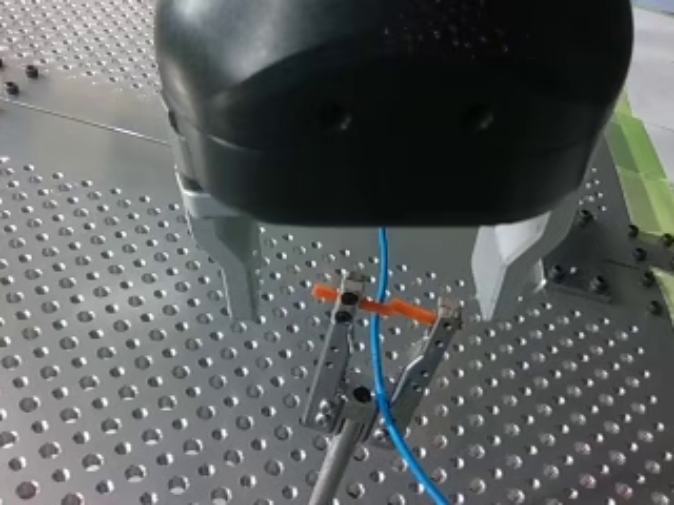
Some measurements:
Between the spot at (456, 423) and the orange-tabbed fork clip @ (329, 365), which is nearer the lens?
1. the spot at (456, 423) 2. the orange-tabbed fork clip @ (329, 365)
2
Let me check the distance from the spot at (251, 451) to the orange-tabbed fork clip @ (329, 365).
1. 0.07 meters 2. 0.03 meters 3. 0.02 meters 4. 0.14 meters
4
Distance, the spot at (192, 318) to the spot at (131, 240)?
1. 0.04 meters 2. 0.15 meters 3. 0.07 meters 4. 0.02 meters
3
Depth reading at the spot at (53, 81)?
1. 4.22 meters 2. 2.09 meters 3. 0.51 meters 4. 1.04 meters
3
